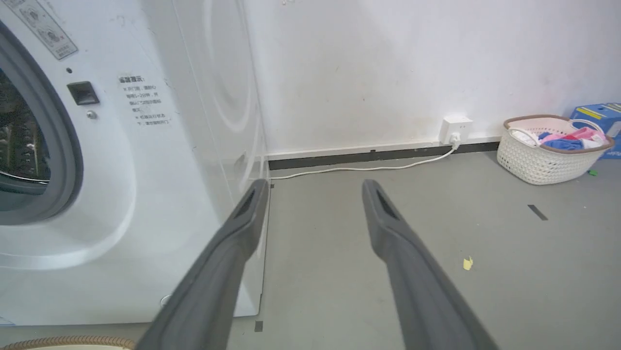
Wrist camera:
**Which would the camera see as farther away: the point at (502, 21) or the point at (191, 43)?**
the point at (502, 21)

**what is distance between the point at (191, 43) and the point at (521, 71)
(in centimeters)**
roughly 99.8 cm

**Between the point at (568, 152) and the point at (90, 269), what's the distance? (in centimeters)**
roughly 112.2 cm

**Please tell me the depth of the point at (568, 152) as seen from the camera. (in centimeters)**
roughly 63.7 cm

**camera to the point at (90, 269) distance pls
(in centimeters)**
roughly 34.7 cm

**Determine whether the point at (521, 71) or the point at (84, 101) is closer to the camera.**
the point at (84, 101)

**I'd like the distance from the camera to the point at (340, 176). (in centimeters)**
roughly 86.1 cm

